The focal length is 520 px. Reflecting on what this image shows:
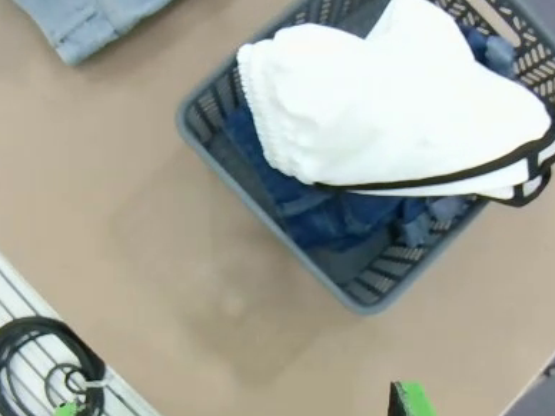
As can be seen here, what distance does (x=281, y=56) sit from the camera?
36.3cm

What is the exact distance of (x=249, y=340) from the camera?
503 millimetres

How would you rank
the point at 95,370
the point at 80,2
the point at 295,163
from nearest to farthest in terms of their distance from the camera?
the point at 295,163
the point at 80,2
the point at 95,370

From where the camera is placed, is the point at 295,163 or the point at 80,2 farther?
the point at 80,2

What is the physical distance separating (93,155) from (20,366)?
0.328 meters

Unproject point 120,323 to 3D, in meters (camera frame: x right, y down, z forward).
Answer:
(-0.157, 0.114, 0.498)

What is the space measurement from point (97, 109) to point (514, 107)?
1.286 ft

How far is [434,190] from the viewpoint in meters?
0.362

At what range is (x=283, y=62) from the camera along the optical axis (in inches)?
14.17

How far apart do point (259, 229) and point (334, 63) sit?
20.9 centimetres

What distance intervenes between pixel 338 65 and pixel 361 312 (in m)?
0.181

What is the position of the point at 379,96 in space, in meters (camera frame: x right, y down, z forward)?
(0.068, -0.076, 0.341)

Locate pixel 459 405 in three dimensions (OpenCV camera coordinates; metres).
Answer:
(0.197, 0.206, 0.506)

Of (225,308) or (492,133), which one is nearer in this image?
(492,133)

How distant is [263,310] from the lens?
50.5cm

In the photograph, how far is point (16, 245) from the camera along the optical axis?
1.636 ft

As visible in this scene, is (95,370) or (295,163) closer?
(295,163)

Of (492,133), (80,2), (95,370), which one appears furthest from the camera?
(95,370)

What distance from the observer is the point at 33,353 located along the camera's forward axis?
2.044 ft

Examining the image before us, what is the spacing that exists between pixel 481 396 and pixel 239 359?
265mm

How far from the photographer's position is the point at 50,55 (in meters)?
0.515

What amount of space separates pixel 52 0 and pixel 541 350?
0.653 m

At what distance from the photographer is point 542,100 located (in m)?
0.355
